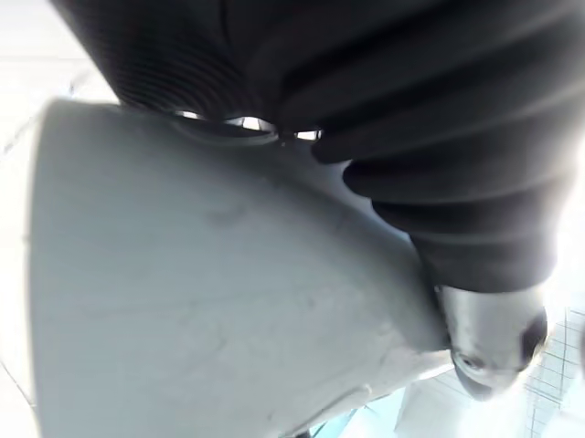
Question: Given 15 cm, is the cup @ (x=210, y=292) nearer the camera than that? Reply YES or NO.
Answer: YES

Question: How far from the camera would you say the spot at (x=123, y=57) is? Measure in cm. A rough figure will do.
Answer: Close to 7 cm.

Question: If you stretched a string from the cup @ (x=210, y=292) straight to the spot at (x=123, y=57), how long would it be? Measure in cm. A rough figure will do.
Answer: It comes to 6 cm.

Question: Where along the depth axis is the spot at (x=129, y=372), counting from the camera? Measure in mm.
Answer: Roughly 59 mm from the viewpoint.

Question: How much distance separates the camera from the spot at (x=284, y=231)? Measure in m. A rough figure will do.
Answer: 0.07 m from the camera.

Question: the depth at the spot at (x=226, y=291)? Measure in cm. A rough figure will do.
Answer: Maybe 7 cm.

